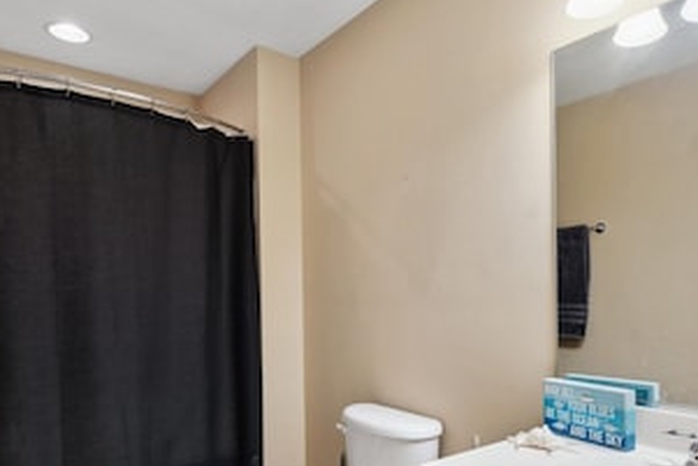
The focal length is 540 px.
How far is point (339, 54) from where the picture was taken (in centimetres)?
240

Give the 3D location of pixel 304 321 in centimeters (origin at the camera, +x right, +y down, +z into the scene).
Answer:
(-19, 44, 255)

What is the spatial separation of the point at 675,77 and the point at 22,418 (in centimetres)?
232

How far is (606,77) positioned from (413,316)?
968mm

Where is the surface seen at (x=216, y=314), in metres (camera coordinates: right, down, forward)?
(-0.57, 0.38, 2.42)

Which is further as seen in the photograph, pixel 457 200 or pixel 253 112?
pixel 253 112

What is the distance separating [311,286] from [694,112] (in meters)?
1.67

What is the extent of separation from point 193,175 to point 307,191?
1.62 ft

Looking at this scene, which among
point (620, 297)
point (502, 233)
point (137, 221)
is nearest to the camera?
point (620, 297)

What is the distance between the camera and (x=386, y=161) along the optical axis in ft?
6.90

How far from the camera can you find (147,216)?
2326 millimetres

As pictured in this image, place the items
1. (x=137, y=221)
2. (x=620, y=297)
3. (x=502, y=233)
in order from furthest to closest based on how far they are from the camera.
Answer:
(x=137, y=221) → (x=502, y=233) → (x=620, y=297)

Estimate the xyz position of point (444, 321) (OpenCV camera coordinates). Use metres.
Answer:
(0.34, 0.32, 1.81)

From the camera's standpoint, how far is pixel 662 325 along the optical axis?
4.17 feet

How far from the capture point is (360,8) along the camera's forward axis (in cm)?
226

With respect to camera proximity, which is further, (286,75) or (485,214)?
(286,75)

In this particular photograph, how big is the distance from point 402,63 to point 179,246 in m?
1.17

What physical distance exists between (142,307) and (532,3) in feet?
5.88

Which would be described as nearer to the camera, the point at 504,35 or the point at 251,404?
the point at 504,35

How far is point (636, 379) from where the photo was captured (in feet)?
4.24

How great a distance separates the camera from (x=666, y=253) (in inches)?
50.8

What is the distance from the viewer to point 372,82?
2.21m

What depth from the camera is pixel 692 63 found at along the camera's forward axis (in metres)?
1.30
